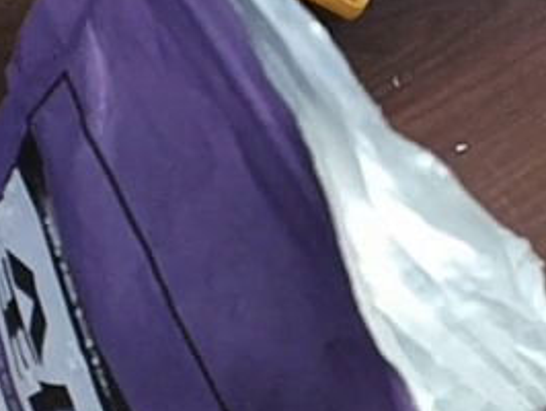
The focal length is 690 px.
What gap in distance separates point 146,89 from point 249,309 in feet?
0.125

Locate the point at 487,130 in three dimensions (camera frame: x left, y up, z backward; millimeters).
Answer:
(-162, 57, -505)

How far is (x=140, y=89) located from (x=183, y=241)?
0.083ft

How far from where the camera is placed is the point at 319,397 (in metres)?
0.102

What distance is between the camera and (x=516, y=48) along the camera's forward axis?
54.1 cm

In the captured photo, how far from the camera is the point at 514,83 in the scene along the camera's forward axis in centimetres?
52.9

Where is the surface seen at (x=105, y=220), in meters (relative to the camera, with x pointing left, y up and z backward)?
(0.031, -0.003, -0.124)

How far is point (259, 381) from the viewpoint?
0.109 m

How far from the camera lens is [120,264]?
124mm

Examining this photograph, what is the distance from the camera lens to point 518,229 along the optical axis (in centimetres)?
49.1

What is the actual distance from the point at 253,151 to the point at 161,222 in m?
0.024

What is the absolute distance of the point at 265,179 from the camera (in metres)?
0.099

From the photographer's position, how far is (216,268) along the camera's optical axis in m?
0.109

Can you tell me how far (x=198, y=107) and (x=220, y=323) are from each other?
0.034 metres

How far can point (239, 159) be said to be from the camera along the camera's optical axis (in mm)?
101

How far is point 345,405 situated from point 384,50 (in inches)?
16.48

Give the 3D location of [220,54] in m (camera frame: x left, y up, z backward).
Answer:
(0.008, 0.022, -0.099)
